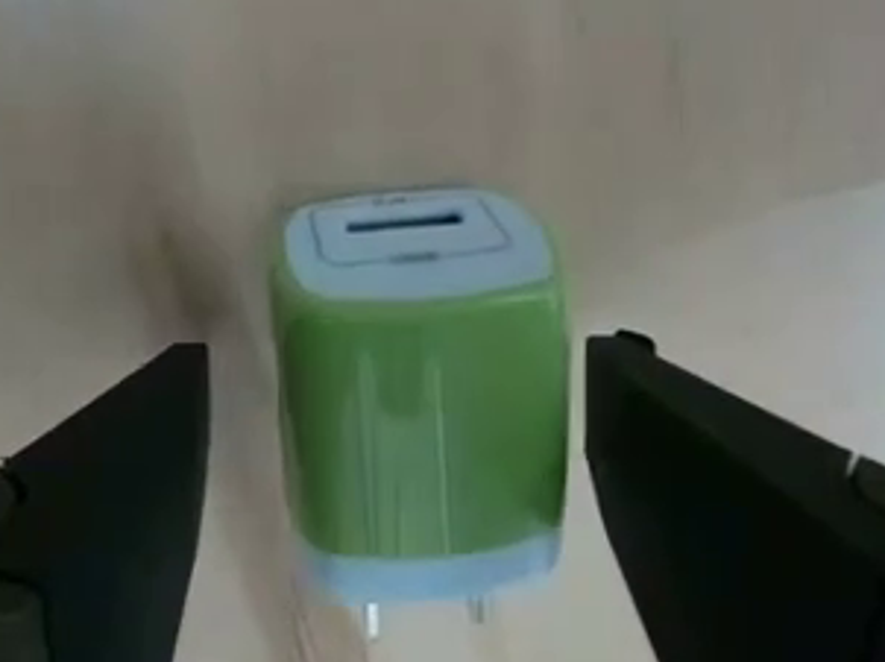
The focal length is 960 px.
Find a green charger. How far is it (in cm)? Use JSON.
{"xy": [420, 294], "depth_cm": 9.0}
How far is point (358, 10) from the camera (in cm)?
10.9
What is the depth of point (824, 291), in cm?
12.9
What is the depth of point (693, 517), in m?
0.081
